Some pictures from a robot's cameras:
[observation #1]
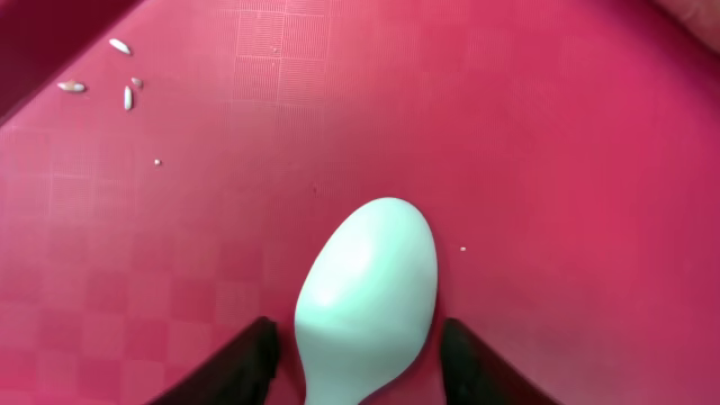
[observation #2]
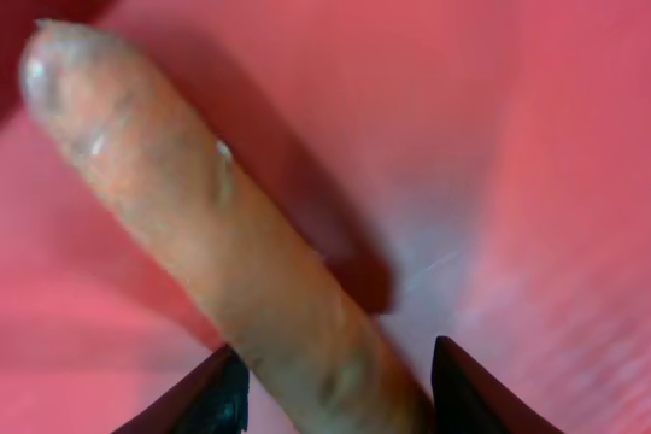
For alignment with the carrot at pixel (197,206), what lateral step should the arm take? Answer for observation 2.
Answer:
Left 2.3 centimeters
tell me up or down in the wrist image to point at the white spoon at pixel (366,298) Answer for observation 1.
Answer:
Up
